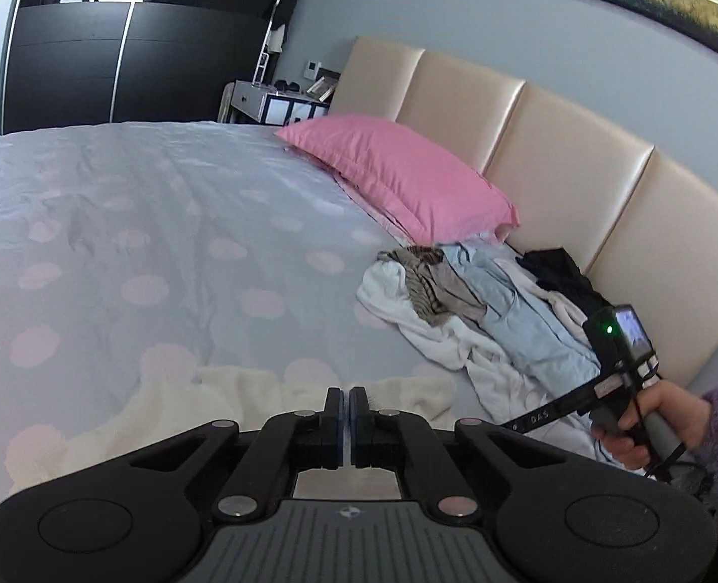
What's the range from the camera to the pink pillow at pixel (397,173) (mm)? 761 mm.
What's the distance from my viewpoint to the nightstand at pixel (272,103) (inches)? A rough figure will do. 55 in.
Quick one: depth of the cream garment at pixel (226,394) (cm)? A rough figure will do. 34 cm.
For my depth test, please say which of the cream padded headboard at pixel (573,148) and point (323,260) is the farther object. The cream padded headboard at pixel (573,148).
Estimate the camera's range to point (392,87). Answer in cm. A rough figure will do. 111 cm.
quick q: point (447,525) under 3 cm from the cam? No.
